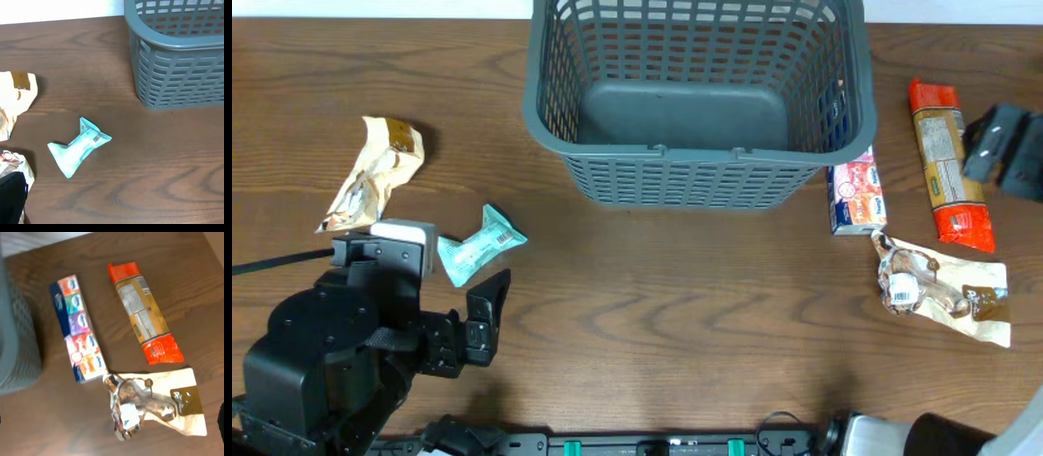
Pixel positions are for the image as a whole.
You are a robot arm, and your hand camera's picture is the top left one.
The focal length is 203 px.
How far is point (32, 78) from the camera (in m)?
0.48
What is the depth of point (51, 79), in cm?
55.6
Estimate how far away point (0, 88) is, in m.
0.52
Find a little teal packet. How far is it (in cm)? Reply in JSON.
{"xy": [79, 147], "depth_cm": 43.3}
